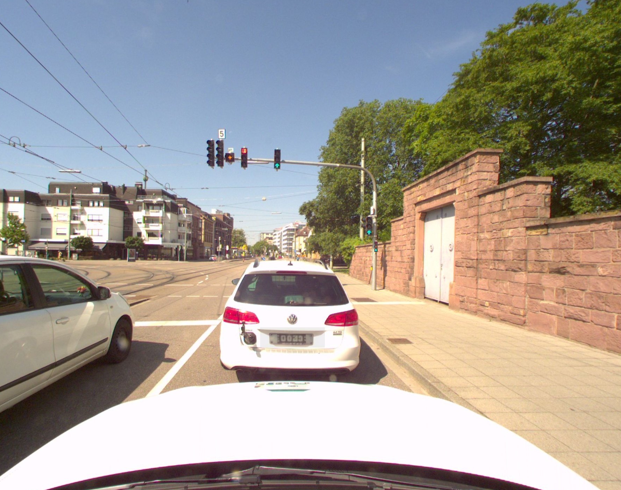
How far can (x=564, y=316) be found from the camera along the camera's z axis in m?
5.98

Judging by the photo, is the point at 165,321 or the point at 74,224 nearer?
the point at 165,321

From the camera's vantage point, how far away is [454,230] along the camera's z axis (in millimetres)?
9422

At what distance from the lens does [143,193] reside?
238 feet

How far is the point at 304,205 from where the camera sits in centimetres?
2818

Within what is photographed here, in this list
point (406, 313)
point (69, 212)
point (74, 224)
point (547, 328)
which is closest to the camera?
point (547, 328)

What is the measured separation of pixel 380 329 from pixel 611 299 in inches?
129

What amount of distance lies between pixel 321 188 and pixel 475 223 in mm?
21799

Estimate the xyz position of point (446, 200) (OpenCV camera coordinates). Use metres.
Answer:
(3.77, -1.23, 10.04)

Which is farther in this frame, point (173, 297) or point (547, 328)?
point (173, 297)

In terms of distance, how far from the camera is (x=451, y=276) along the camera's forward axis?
32.8 ft

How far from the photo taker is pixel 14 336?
2632 millimetres

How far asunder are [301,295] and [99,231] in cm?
7043

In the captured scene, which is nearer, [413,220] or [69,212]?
[413,220]

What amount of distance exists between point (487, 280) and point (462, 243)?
4.32ft

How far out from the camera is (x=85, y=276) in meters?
3.97

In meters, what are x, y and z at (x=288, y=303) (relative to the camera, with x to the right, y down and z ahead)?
(-0.26, 0.63, 3.69)

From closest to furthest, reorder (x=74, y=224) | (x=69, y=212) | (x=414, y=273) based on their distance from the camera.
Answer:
(x=414, y=273)
(x=69, y=212)
(x=74, y=224)

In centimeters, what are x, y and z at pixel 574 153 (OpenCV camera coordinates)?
(939, -326, 1334)

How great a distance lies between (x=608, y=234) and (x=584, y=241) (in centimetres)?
36

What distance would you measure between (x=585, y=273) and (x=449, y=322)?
2412 mm

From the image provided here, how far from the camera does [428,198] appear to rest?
440 inches

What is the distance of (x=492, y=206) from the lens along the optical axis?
7.86 m
